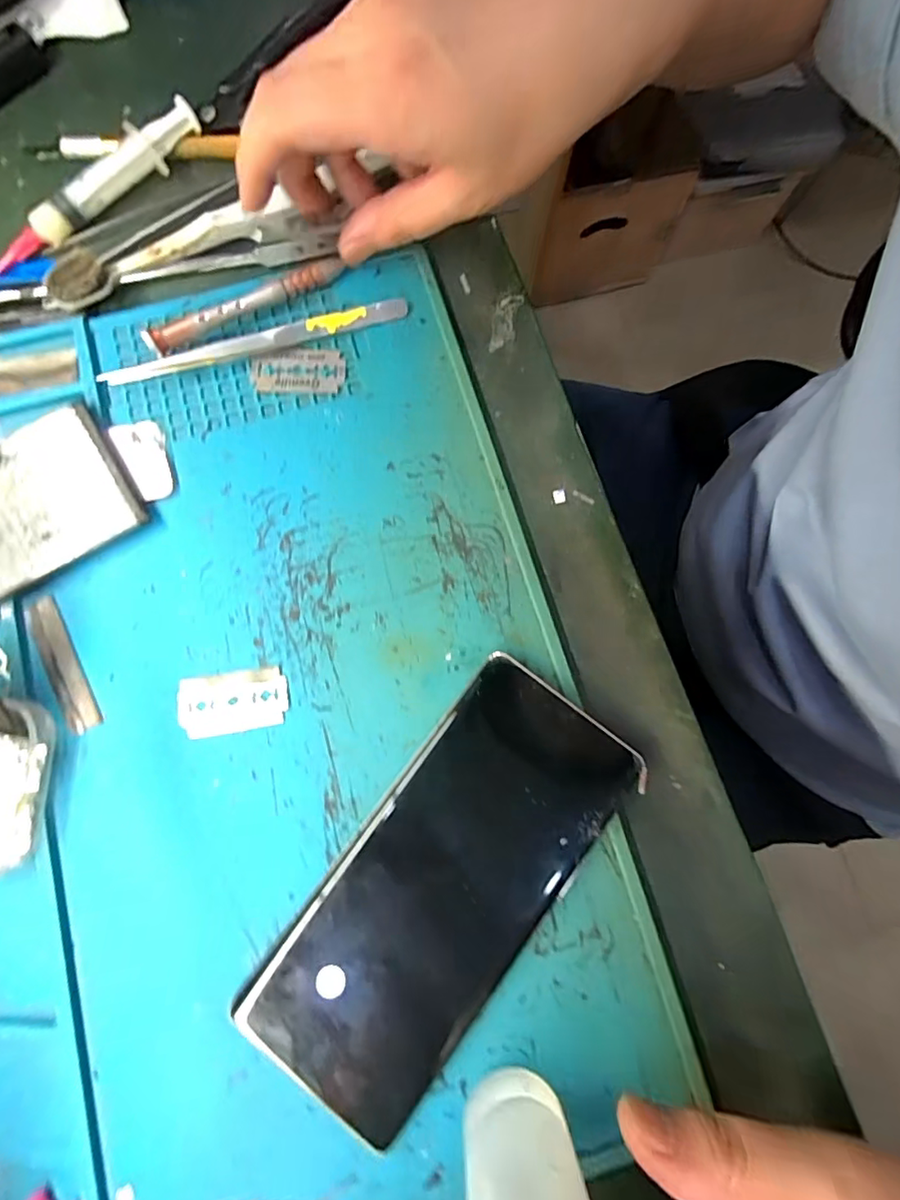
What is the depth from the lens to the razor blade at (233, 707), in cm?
21.4
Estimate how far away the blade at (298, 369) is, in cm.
24.3
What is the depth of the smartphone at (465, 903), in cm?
20.0
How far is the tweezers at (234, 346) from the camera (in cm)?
24.1
